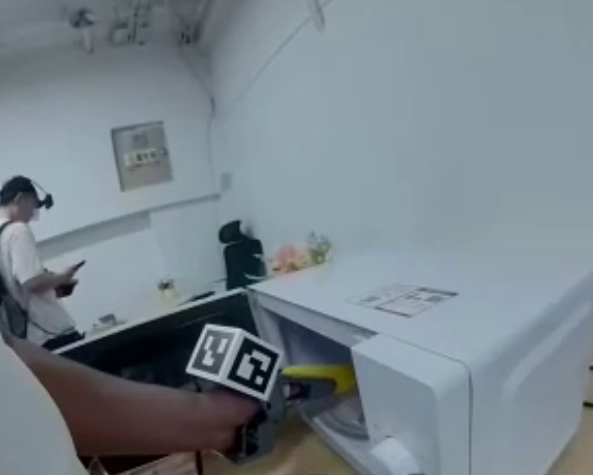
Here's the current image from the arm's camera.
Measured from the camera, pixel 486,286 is 0.26 m away.
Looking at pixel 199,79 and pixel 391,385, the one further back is pixel 199,79.
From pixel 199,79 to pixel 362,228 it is 2.58 m.
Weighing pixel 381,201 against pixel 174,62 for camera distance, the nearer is pixel 381,201.
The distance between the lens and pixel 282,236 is 2.29 m.
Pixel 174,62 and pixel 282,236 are 2.17 m apart.
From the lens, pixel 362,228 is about 1.50 m away.
